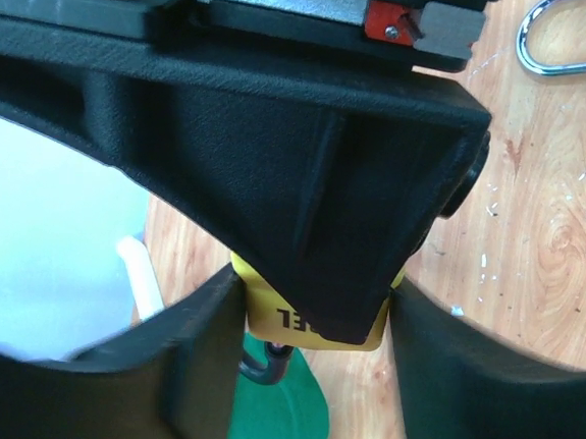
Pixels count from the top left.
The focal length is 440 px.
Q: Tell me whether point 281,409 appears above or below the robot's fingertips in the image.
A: below
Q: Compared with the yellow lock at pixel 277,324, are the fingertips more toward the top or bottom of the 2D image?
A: top
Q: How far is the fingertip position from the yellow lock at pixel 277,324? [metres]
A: 0.023 m
